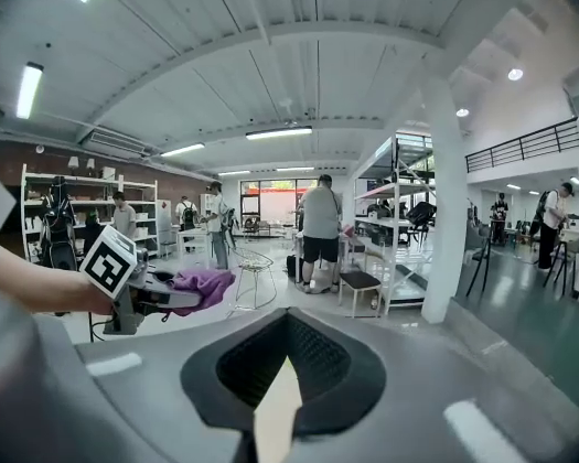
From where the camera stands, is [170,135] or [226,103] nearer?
[226,103]

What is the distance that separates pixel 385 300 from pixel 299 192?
11.344 ft

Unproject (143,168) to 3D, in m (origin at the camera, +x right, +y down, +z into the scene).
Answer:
(-3.816, -1.639, 3.365)

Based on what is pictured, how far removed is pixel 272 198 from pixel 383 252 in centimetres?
334.1

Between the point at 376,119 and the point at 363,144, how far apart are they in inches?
46.95

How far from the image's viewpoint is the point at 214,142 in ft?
10.001

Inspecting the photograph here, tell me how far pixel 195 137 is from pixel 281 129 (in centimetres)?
200.5

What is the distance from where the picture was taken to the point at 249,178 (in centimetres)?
444.8

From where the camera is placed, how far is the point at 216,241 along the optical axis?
2872 millimetres

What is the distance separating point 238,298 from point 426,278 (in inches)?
96.65

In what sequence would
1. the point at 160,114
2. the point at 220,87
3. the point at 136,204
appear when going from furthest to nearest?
1. the point at 136,204
2. the point at 160,114
3. the point at 220,87

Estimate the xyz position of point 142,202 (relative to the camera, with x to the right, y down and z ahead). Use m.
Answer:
(-3.353, -0.649, 3.046)

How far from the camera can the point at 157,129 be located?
2.415 meters

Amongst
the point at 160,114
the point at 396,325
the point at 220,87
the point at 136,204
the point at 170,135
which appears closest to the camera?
the point at 396,325

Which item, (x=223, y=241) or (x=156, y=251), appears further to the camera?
(x=156, y=251)

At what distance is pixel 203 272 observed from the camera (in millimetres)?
282

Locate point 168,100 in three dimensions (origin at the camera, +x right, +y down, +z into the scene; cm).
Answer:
(-178.8, -191.2, 172.5)

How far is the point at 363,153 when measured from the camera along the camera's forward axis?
12.480 ft

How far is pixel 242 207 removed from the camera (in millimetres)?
4662

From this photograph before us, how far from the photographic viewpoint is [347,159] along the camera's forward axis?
13.756ft

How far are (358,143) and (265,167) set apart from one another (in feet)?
8.237

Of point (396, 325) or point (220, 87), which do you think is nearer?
point (396, 325)

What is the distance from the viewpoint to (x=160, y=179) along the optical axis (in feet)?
12.754
